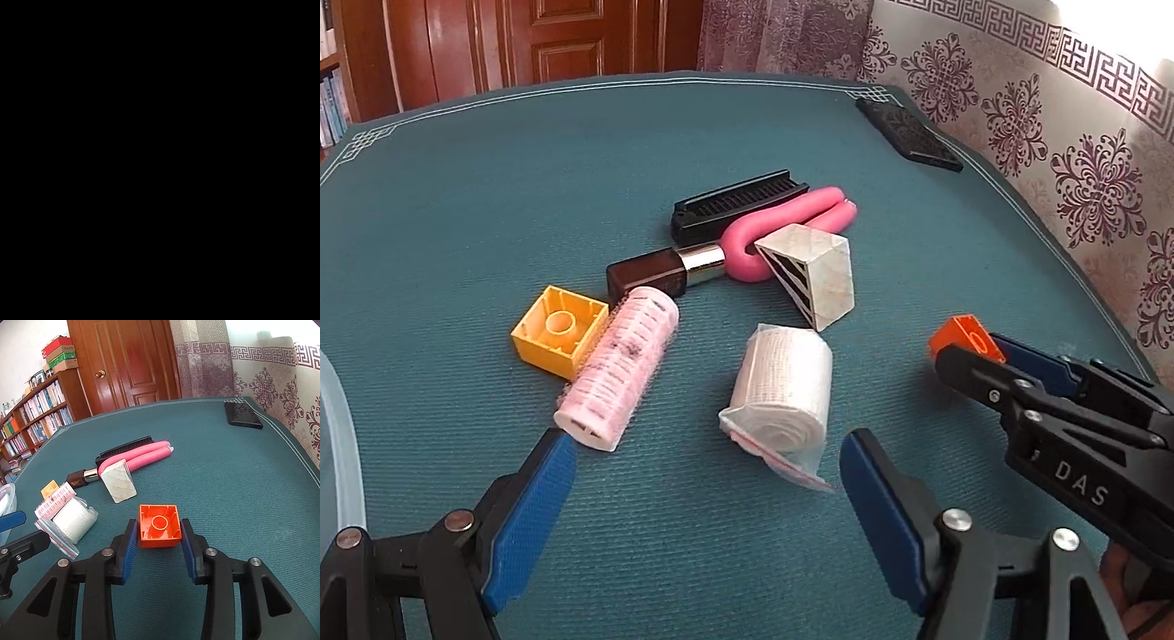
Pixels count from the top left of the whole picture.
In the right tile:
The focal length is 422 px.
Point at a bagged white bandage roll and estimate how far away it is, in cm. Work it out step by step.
Pixel: (781, 395)
Edges: (728, 405), (829, 408)
Span in the image = √((829 - 728)² + (408 - 405)²) = 101 px
Physical span ≈ 3.7 cm
Depth = focal length × physical span / span in the image = 422 × 3.7 / 101 = 15.5 cm
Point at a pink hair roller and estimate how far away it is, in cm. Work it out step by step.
Pixel: (620, 376)
Edges: (592, 351), (650, 383)
Span in the image = √((650 - 592)² + (383 - 351)²) = 66 px
Physical span ≈ 2.6 cm
Depth = focal length × physical span / span in the image = 422 × 2.6 / 66 = 16.6 cm
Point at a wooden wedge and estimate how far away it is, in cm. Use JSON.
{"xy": [810, 272], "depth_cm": 19.0}
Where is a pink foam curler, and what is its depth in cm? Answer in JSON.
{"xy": [759, 222], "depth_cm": 22.7}
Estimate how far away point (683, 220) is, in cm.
23.1
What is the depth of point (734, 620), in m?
0.12
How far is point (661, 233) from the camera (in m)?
0.25
